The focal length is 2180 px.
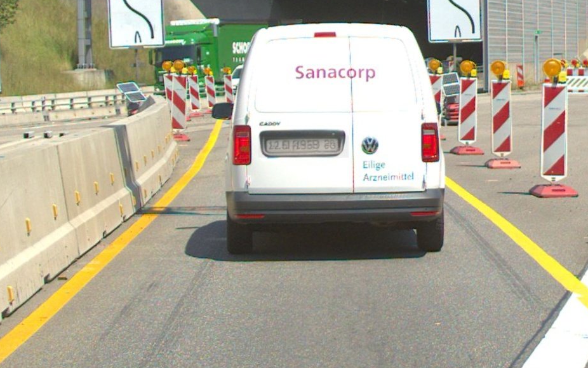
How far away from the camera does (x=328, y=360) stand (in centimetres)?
1137

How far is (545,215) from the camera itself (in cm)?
2131

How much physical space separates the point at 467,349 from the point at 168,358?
1.58m

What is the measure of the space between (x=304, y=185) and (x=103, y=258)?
1.89 meters

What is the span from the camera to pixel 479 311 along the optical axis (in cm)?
1353

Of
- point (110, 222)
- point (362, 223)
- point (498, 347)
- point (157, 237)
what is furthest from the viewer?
point (157, 237)

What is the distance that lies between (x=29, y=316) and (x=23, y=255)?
538mm

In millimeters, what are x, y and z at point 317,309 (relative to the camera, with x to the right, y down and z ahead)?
(152, 775, 13661)

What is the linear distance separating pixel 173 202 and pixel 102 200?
5811 mm

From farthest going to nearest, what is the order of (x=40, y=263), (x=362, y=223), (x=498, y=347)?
1. (x=362, y=223)
2. (x=40, y=263)
3. (x=498, y=347)

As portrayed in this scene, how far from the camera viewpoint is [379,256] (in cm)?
1720

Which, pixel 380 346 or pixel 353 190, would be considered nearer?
pixel 380 346

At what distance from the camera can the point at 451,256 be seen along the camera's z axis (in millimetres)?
17099

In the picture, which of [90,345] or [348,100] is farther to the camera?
[348,100]

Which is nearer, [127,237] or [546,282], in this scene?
[546,282]

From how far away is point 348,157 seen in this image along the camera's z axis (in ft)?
53.9

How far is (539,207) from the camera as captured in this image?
22.6 meters

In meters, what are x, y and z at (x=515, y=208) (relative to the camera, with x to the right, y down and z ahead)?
(2.27, 0.26, 22.21)

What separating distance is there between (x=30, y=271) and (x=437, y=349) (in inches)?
125

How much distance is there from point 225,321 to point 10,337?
1.33 m

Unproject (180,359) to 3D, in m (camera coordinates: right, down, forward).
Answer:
(-0.60, 0.91, 11.53)

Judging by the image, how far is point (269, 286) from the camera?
49.1 ft

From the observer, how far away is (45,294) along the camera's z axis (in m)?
14.1
